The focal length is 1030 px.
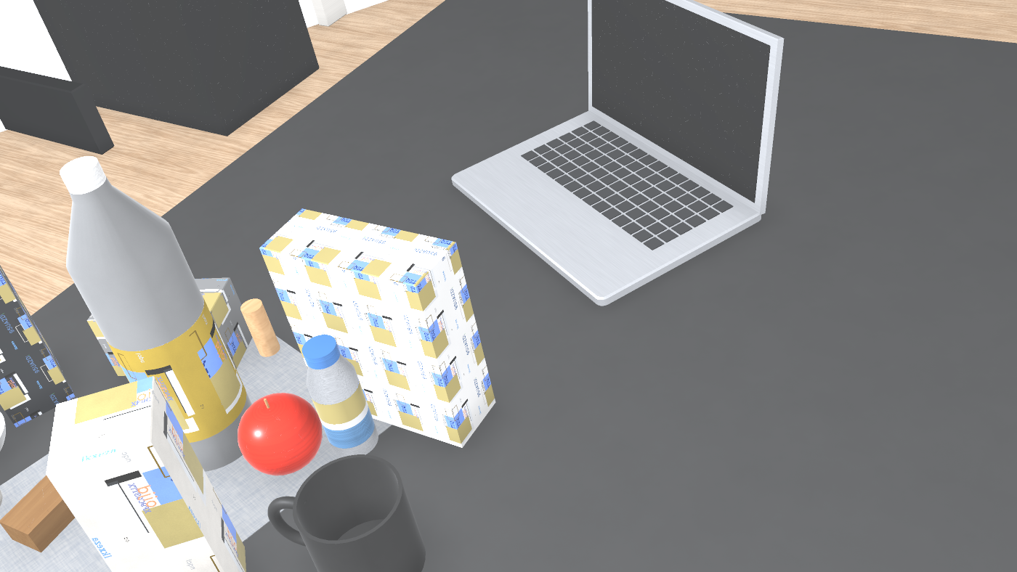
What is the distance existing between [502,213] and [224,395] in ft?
1.315

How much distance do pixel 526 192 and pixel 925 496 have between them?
1.885 ft

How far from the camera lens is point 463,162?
131.1 centimetres

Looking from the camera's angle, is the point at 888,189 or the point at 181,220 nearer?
the point at 888,189

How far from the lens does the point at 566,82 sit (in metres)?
1.429

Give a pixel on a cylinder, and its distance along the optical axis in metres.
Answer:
[260, 327], 1.052 metres

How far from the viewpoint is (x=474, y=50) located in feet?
5.095

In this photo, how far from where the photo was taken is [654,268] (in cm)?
106.6

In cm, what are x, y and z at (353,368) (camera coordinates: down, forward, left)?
(7.3, 90.9, 13.6)

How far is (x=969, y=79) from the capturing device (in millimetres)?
1265

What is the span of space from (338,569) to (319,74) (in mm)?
2478

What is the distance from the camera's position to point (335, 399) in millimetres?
896

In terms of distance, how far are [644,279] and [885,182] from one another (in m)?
0.302

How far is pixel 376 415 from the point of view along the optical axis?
972mm

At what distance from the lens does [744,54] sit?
1.043m

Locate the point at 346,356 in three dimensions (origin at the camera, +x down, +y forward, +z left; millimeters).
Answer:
(63, 932, 146)

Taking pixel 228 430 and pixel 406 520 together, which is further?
pixel 228 430

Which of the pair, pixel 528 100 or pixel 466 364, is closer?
pixel 466 364
